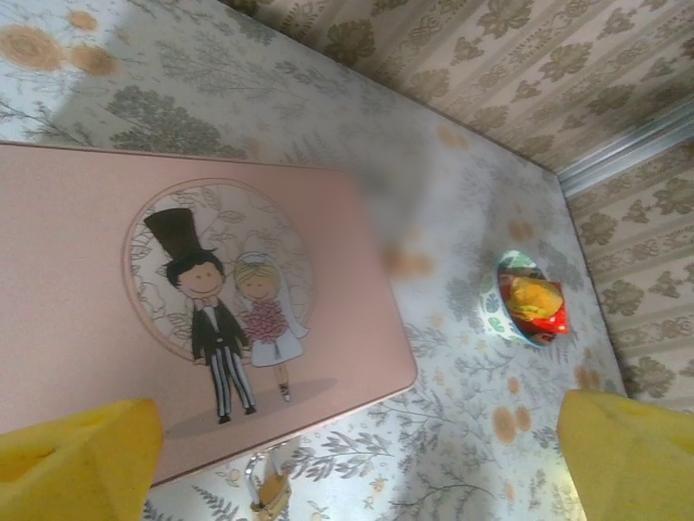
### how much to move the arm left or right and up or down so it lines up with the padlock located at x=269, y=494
56 millimetres to the left and 188 millimetres down.

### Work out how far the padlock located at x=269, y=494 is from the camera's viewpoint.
Approximately 278 millimetres.

